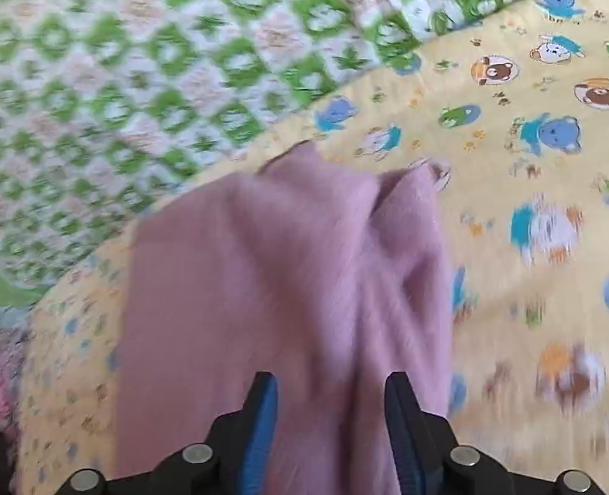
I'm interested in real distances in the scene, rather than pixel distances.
how far is it pixel (586, 73) to pixel (318, 123)
About 202 millimetres.
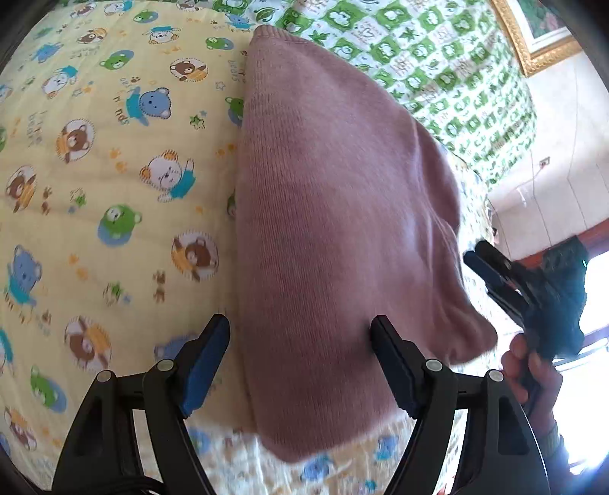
how far is it pixel (386, 411) to pixel (130, 349)
About 147 millimetres.
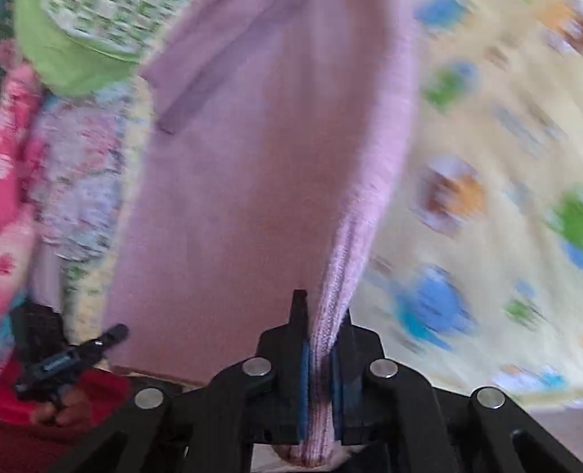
how far is it pixel (76, 359) to pixel (34, 78)
About 850 millimetres.
